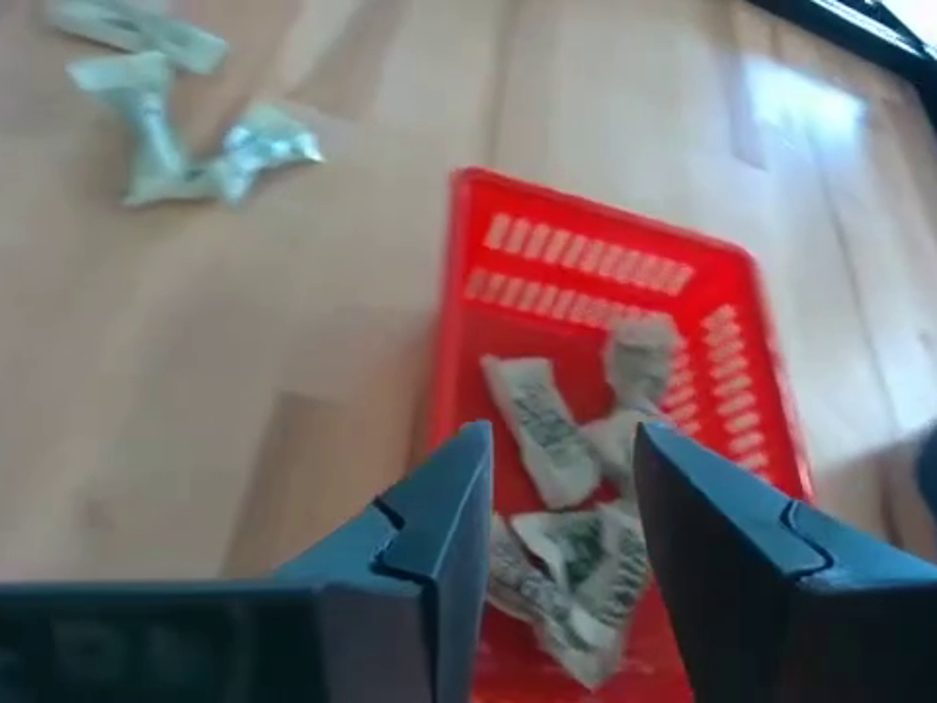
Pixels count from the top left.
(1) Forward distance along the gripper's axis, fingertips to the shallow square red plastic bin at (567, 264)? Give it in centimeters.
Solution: Approximately 12.2 centimeters.
